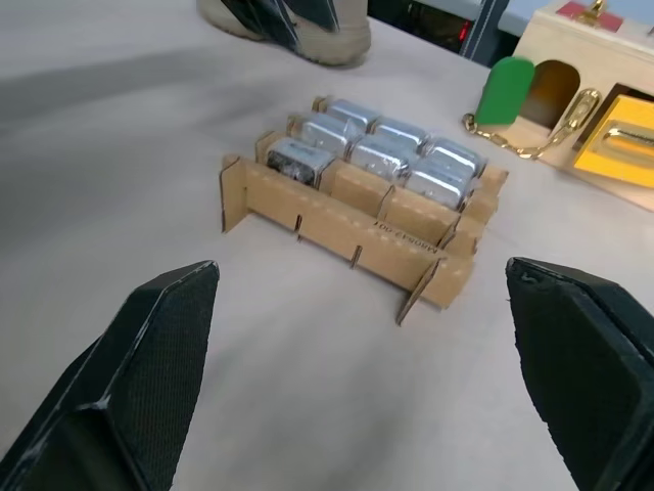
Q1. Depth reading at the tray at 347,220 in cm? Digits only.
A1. 25.6

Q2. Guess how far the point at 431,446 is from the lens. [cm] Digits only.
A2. 19.9

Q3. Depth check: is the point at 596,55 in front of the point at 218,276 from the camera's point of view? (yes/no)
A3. no

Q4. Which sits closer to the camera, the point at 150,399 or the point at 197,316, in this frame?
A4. point at 150,399

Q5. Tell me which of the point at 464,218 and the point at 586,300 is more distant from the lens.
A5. point at 464,218

